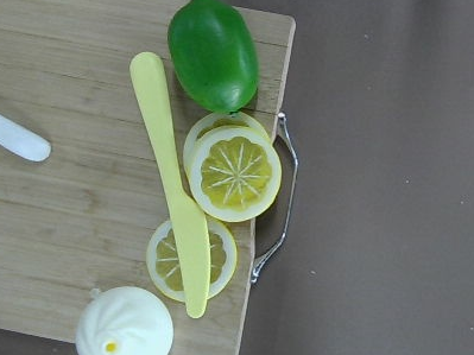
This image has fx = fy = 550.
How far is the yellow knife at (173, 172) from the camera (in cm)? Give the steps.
Physical span ≈ 16.8 cm
Edges: (145, 53), (206, 306)
Span in pixels = √((206 − 145)² + (306 − 53)²) = 260 px
Depth = focal length × physical span / span in pixels = 550 × 16.8 / 260 = 35.5 cm
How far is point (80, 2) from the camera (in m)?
0.36
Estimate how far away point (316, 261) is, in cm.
37.4
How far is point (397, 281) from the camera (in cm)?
37.3
